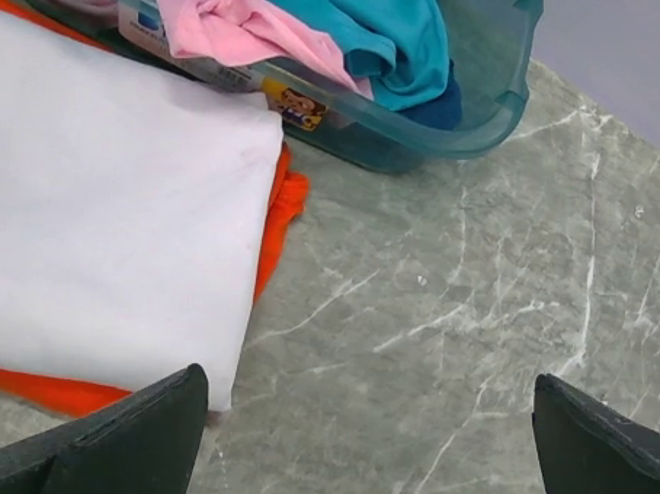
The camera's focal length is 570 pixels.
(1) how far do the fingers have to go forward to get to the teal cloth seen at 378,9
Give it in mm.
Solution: 320 mm
